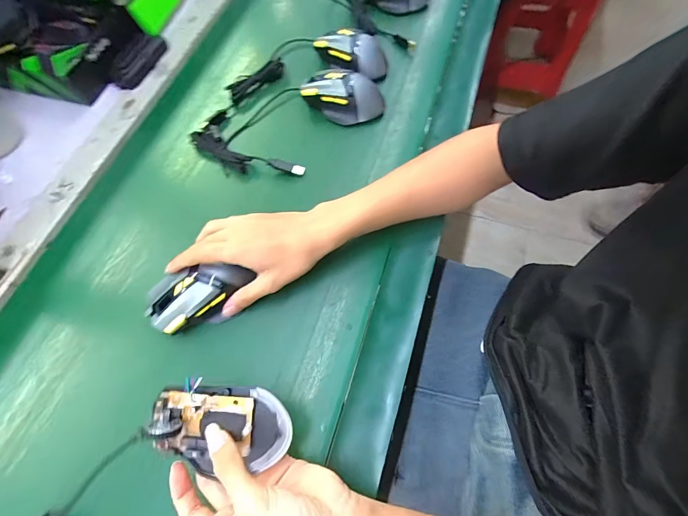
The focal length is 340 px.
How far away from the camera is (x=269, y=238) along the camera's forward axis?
1.089 feet

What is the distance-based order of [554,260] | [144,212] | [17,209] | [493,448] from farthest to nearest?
[554,260] > [144,212] > [17,209] > [493,448]

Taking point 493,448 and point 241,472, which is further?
point 493,448

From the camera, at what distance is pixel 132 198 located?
52.8cm

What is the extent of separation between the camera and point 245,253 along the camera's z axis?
0.328 m

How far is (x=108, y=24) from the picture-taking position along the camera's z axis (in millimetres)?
503

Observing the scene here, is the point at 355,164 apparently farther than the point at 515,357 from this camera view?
Yes

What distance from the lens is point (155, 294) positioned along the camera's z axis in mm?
353

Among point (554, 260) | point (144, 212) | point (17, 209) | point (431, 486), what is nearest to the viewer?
point (431, 486)

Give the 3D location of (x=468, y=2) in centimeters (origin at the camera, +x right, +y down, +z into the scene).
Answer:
(21.2, -43.6, 57.2)

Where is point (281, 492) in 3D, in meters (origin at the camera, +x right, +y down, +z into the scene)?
(-0.044, 0.166, 0.238)

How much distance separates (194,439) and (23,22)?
1.929ft

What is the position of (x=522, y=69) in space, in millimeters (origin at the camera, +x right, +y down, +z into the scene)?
(680, -717, 1279)

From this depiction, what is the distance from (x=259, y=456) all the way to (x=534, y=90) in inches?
61.42

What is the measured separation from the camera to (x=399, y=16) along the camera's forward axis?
554mm

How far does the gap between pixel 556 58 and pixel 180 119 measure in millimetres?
1375

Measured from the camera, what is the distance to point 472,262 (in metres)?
1.199

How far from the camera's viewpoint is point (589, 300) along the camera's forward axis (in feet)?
0.984

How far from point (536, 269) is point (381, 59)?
368mm

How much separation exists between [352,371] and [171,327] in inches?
7.35

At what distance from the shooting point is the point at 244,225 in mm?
339

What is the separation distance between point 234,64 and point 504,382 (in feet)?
1.879

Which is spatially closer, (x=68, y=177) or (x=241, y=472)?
(x=241, y=472)
